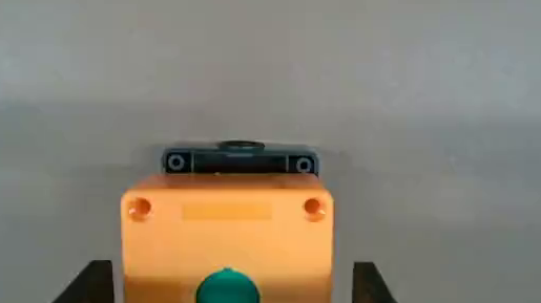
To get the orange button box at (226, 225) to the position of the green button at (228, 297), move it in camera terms 1 millimeter to the right, 23 millimeters down and 1 millimeter forward.
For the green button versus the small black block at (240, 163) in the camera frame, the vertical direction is down.
